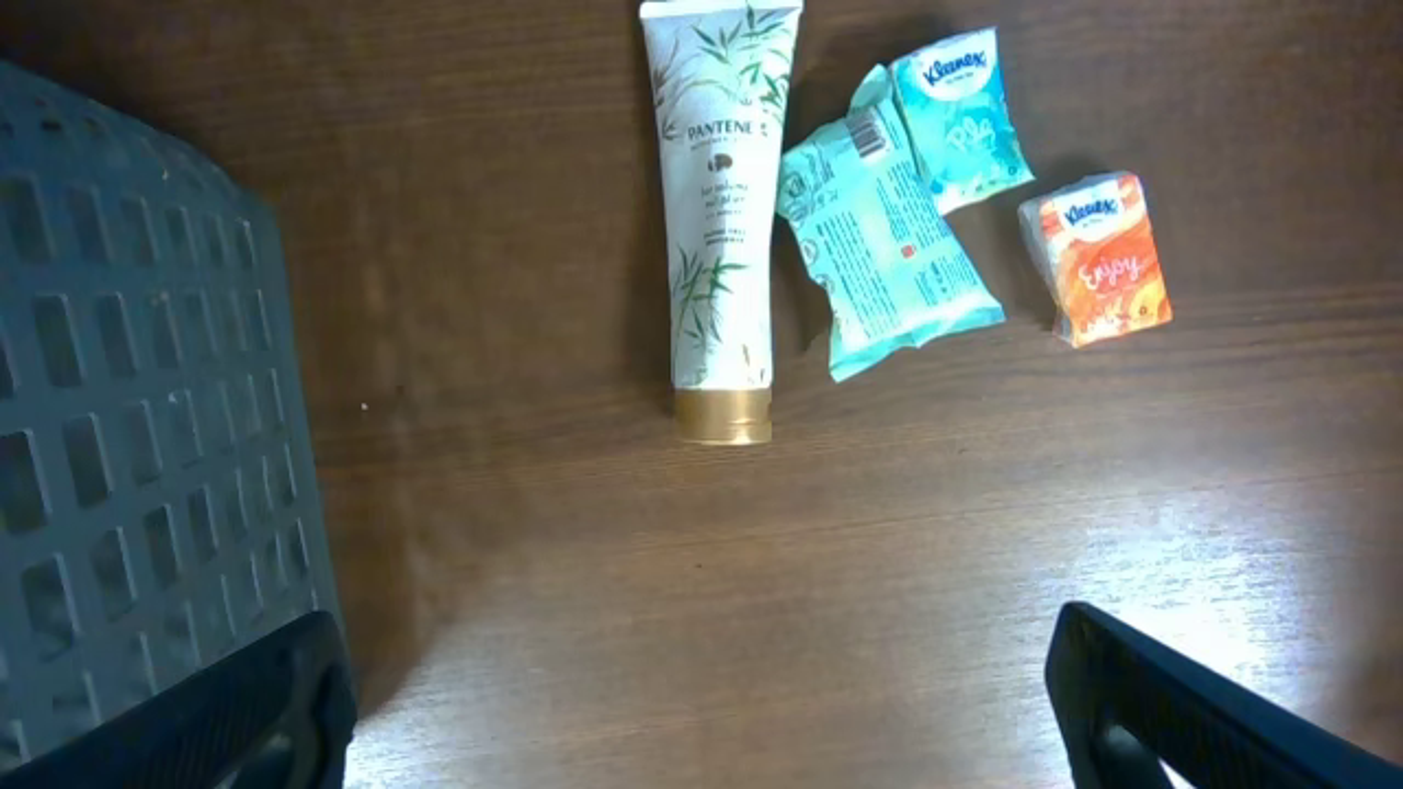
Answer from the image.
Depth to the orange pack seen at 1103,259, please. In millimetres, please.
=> 338 mm.
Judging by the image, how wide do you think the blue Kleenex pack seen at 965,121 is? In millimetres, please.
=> 45 mm.
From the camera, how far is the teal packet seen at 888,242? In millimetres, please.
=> 326 mm.
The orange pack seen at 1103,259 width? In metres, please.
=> 0.054 m.
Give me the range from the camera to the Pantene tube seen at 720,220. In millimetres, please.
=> 321 mm.
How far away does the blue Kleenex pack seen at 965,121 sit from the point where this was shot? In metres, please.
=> 0.323 m.
